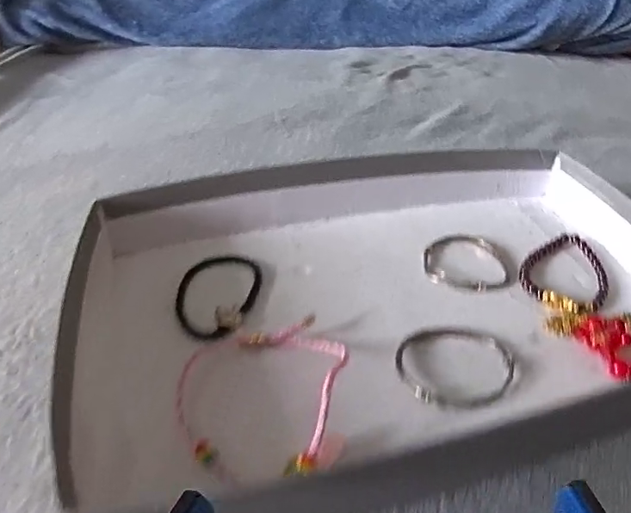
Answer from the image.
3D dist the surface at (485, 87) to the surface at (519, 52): 0.331 meters
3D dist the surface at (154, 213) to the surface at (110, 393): 0.112 meters
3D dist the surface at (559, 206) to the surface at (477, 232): 0.076 meters
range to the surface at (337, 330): 0.230 meters
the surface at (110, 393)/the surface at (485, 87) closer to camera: the surface at (110, 393)
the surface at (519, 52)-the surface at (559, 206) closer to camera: the surface at (559, 206)
